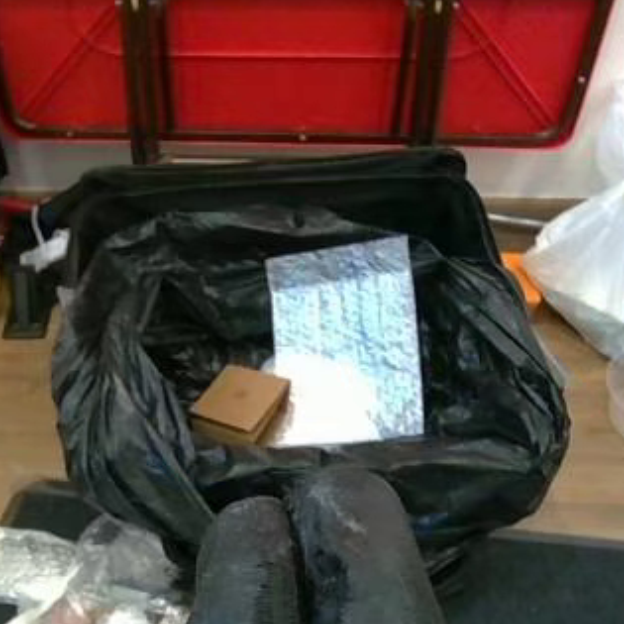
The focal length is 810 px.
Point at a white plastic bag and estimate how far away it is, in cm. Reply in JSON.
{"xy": [623, 262], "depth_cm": 113.9}
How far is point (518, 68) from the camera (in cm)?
114.4
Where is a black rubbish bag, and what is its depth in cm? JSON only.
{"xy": [169, 308], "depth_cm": 91.5}
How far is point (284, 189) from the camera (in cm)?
95.1
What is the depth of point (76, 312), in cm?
84.4
